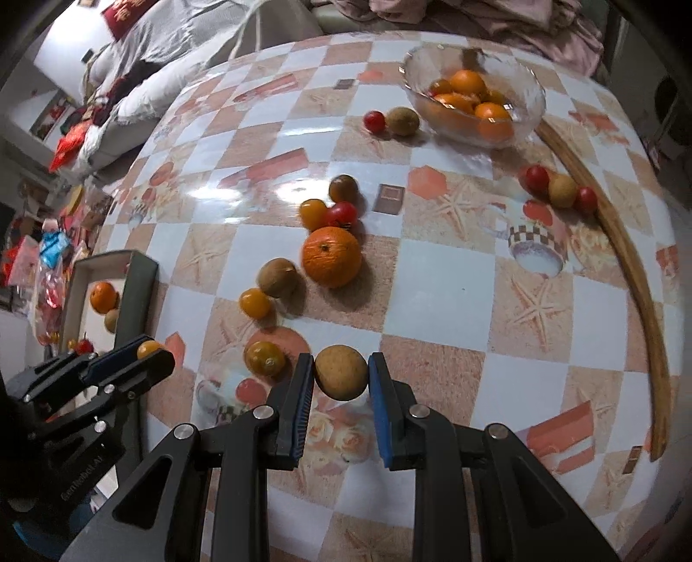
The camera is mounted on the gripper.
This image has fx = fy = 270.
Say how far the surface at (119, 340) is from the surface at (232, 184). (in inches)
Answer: 7.2
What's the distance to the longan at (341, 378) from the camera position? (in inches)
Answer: 4.2
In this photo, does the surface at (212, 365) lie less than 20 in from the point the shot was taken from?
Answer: Yes
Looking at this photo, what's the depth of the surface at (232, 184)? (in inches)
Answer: 8.8
